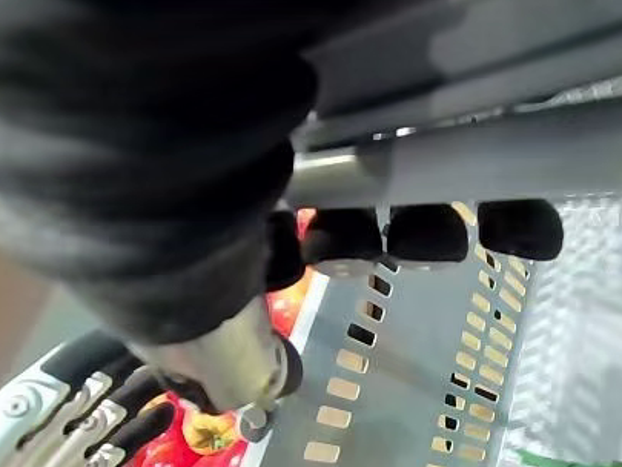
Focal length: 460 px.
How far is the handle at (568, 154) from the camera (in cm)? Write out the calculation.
True span ≈ 1.3 cm
Edge pixels: (564, 108), (573, 195)
Span in pixels = √((573 - 564)² + (195 - 108)²) = 87 px
Distance = focal length × true span / span in pixels = 460 × 1.3 / 87 = 6.9 cm
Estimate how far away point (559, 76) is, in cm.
6.1
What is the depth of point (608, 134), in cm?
6.4
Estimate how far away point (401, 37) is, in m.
0.062
